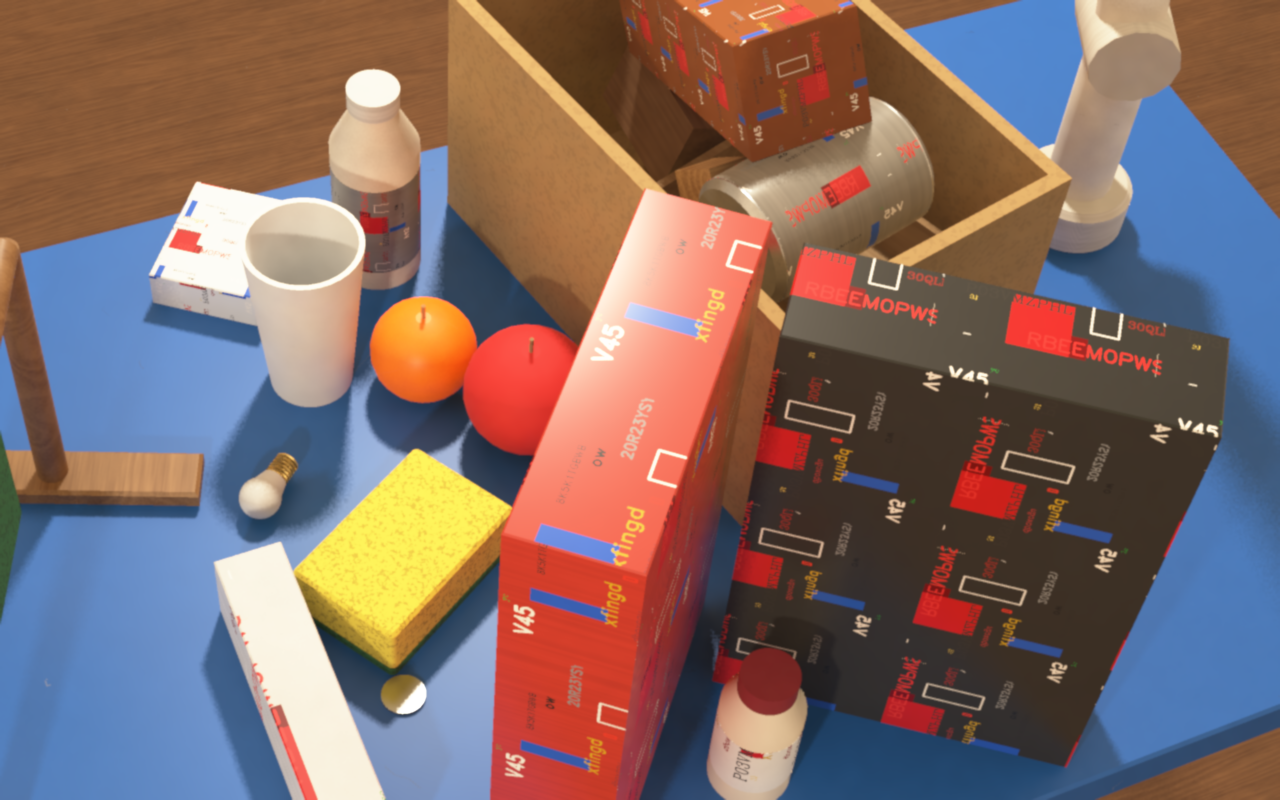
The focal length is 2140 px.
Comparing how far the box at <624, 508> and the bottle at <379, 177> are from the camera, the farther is the bottle.
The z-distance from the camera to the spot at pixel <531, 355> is 46.3 inches.
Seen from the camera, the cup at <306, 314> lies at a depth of 45.4 inches.
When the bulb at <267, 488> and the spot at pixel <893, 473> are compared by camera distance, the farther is the bulb at <267, 488>.
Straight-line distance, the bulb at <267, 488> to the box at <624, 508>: 15.3 inches.
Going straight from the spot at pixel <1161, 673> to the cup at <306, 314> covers 19.7 inches.
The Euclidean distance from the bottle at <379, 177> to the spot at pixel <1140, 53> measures 17.3 inches.
